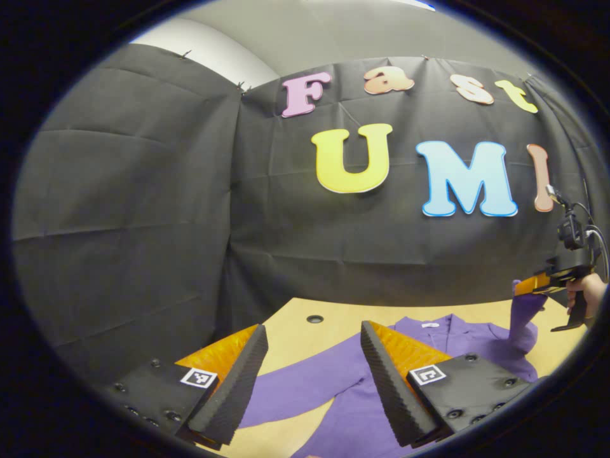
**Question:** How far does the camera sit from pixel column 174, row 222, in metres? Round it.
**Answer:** 0.81 m

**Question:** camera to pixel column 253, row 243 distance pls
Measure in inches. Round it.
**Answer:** 40 in

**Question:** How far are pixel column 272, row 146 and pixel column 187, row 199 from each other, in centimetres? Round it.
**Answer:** 54 cm

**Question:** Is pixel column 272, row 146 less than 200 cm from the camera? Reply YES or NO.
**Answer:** YES

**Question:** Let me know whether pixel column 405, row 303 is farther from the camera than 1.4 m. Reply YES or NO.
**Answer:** NO

